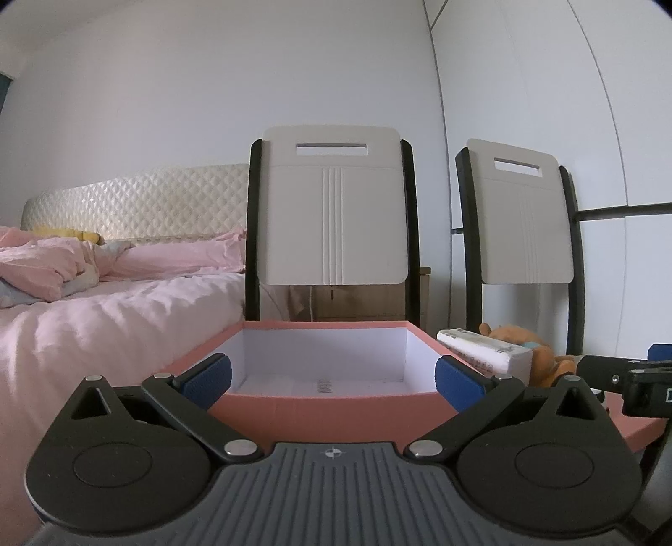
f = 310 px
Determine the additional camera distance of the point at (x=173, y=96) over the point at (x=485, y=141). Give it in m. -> ~0.75 m
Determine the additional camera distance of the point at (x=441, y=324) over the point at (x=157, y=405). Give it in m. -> ~1.46 m
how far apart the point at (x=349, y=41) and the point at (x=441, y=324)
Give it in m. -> ~1.65 m
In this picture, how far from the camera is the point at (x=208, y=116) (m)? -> ~1.39 m
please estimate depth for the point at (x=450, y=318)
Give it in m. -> ~1.52 m
